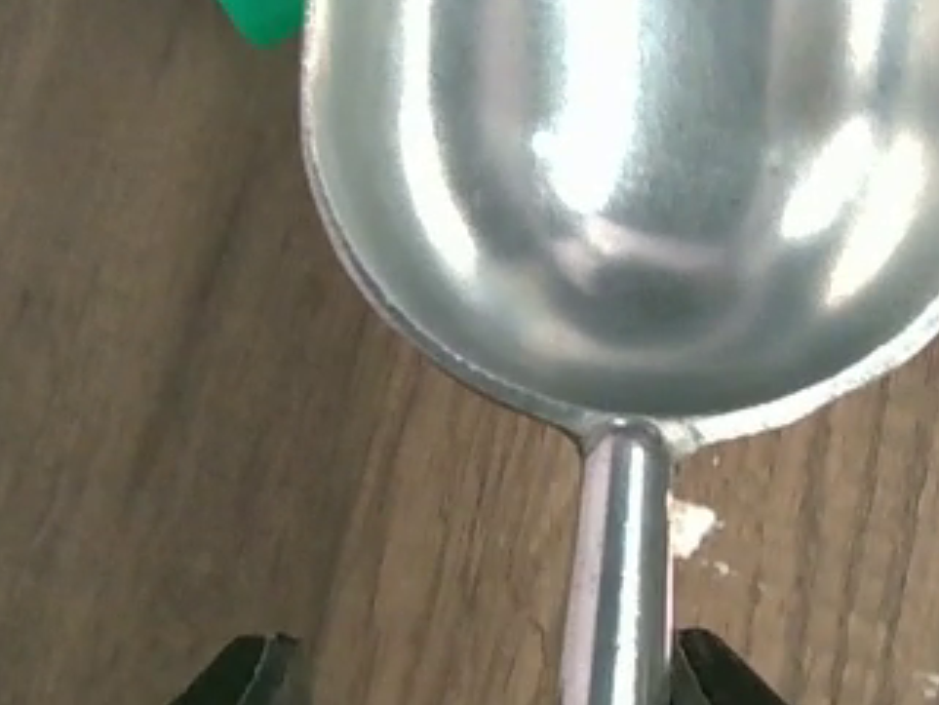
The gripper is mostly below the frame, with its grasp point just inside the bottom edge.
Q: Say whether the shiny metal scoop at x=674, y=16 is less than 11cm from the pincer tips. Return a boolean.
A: True
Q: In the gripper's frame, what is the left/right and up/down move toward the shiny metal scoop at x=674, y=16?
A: 1.9cm right, 4.8cm up
